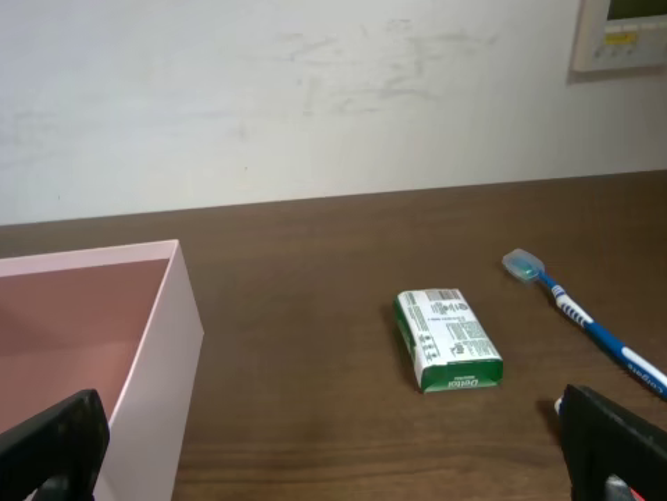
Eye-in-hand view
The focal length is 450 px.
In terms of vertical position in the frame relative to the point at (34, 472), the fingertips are further up.
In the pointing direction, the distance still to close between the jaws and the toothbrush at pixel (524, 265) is 0.307 m.
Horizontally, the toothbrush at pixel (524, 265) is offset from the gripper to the right.
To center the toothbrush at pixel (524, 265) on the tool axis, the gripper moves 0.188 m right and 0.118 m down.
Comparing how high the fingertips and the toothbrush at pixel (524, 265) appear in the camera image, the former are lower.
